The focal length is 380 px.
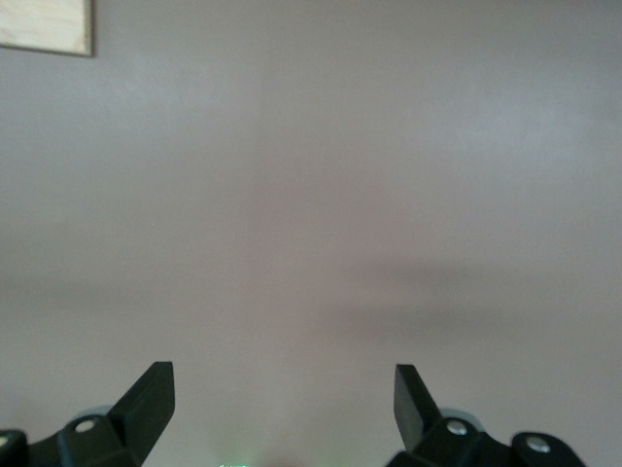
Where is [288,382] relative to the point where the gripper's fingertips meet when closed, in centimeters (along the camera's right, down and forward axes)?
(-3.1, 18.1, 44.8)

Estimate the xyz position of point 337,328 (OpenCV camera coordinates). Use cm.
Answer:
(3.8, 14.8, 59.8)

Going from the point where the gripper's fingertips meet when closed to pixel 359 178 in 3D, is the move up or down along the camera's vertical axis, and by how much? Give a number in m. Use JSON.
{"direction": "up", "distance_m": 0.143}

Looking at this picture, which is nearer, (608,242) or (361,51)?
(361,51)

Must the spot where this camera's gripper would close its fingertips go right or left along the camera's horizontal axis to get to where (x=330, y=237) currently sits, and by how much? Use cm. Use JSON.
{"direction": "right", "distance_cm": 3.7}

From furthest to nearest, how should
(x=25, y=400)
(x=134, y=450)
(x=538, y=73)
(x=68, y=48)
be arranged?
(x=25, y=400)
(x=538, y=73)
(x=68, y=48)
(x=134, y=450)

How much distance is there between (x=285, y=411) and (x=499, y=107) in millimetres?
579

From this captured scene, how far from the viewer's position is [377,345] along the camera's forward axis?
23.91 inches

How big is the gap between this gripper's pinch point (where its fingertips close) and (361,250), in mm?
421

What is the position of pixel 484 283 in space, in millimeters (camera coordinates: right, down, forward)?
(272, 77, 597)

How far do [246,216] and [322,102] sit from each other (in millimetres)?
196

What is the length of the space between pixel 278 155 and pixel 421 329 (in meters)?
0.354

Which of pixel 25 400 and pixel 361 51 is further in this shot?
pixel 25 400

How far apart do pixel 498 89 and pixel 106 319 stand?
26.69 inches

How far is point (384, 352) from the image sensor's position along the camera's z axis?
610mm

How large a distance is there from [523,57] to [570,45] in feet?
0.231

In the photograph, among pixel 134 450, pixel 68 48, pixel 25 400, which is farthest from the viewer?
pixel 25 400

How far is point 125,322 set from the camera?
1.892 feet

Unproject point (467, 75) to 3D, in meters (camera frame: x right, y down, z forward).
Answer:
(0.220, -0.228, 0.533)

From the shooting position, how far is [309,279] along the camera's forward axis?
1.902ft

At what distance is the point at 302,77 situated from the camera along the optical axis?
52.1cm

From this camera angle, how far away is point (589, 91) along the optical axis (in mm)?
547

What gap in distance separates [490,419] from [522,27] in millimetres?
623

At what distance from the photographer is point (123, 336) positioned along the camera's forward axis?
58.1 cm

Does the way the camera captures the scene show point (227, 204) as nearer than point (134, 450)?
No

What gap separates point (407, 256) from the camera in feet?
1.905

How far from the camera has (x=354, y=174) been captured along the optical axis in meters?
0.552
